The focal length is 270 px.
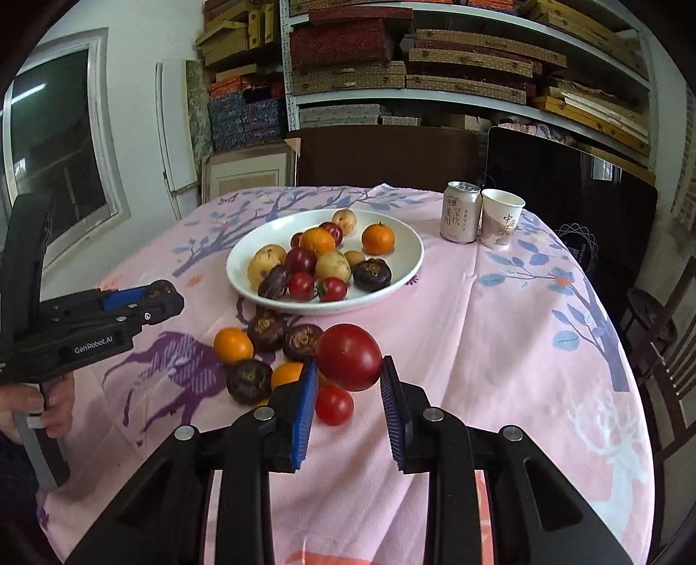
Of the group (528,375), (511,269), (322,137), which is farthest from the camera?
(322,137)

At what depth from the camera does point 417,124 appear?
3.273 ft

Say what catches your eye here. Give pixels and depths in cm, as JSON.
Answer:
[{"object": "drink can", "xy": [460, 213], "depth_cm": 37.0}, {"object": "paper cup", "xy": [500, 217], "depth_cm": 34.0}, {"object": "red tomato", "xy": [349, 363], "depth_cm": 11.1}]

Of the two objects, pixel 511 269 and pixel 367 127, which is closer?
pixel 511 269

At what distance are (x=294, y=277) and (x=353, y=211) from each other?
181mm

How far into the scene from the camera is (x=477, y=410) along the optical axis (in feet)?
0.587

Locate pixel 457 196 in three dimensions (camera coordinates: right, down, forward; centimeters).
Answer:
(16.2, -15.0, 35.9)

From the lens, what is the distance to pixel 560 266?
1.024ft

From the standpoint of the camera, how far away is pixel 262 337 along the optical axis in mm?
239

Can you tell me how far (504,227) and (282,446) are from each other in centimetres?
40.7

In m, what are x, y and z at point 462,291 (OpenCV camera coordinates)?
(0.135, -0.005, 0.302)

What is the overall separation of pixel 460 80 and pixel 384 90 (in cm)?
33.1

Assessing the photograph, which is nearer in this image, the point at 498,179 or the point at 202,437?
the point at 202,437

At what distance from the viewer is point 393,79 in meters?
0.847

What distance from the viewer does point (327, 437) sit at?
7.05 inches

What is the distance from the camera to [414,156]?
1016 millimetres

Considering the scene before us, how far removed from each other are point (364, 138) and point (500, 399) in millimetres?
1165

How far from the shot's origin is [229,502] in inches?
1.55
